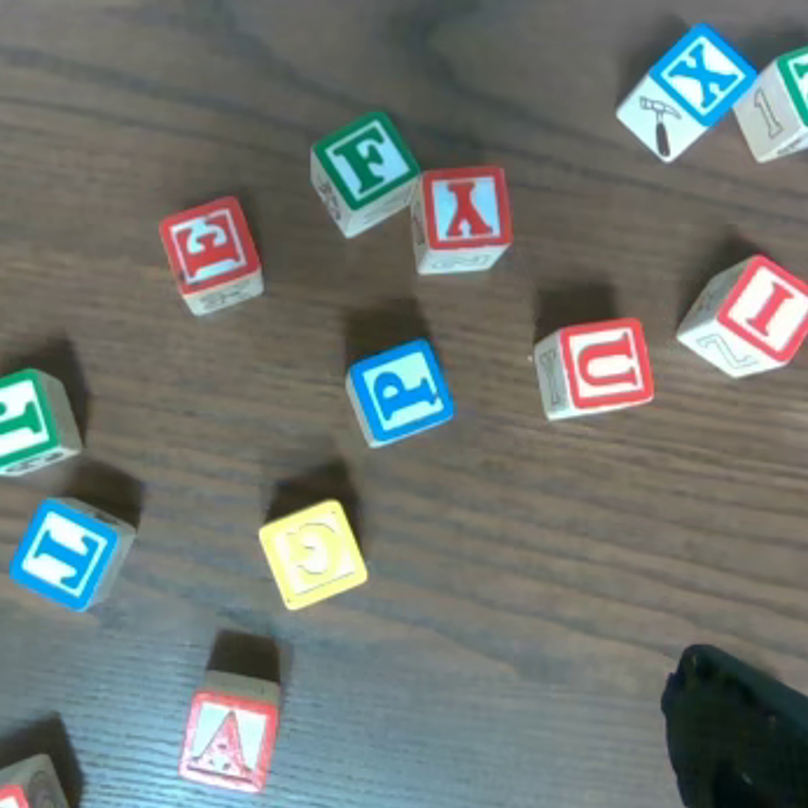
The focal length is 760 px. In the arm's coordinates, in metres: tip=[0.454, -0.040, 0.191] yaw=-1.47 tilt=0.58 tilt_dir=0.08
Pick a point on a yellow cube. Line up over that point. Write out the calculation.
Yellow cube: at (318, 568)
Going straight down, the gripper lands at: (284, 578)
Offset right in the image ≈ 0.011 m
Offset up in the image ≈ 0.004 m
Image right, in the arm's axes = (cos(yaw), sin(yaw)) = (cos(-1.47), sin(-1.47)) = (0.101, -0.995)
Image up, in the arm's axes = (-sin(yaw), cos(yaw)) = (0.995, 0.101)
Move = offset right × image right + offset up × image up = 0.011 × (0.101, -0.995) + 0.004 × (0.995, 0.101) = (0.005, -0.011) m
Target = tip + move = (0.454, -0.040) + (0.005, -0.011) = (0.459, -0.051) m
Length of the move = √(0.005² + (-0.011)²) = 0.012 m
Lined up to begin with (within 0.02 m)? 0.012 < 0.02, so yes
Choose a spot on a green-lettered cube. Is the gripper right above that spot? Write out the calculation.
Green-lettered cube: at (17, 407)
Going straight down, the gripper lands at: (284, 578)
Offset right in the image ≈ -0.095 m
Offset up in the image ≈ 0.058 m
Image right, in the arm's axes = (cos(yaw), sin(yaw)) = (cos(-1.47), sin(-1.47)) = (0.101, -0.995)
Image up, in the arm's axes = (-sin(yaw), cos(yaw)) = (0.995, 0.101)
Move = offset right × image right + offset up × image up = -0.095 × (0.101, -0.995) + 0.058 × (0.995, 0.101) = (0.048, 0.100) m
Target = tip + move = (0.454, -0.040) + (0.048, 0.100) = (0.502, 0.060) m
Length of the move = √(0.048² + 0.100²) = 0.111 m
Lined up (within 0.02 m)? 0.111 ≥ 0.02, so no
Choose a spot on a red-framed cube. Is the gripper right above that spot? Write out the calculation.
Red-framed cube: at (204, 234)
Going straight down, the gripper lands at: (284, 578)
Offset right in the image ≈ -0.030 m
Offset up in the image ≈ 0.121 m
Image right, in the arm's axes = (cos(yaw), sin(yaw)) = (cos(-1.47), sin(-1.47)) = (0.101, -0.995)
Image up, in the arm's axes = (-sin(yaw), cos(yaw)) = (0.995, 0.101)
Move = offset right × image right + offset up × image up = -0.030 × (0.101, -0.995) + 0.121 × (0.995, 0.101) = (0.117, 0.042) m
Target = tip + move = (0.454, -0.040) + (0.117, 0.042) = (0.571, 0.002) m
Length of the move = √(0.117² + 0.042²) = 0.124 m
Lined up (within 0.02 m)? 0.124 ≥ 0.02, so no
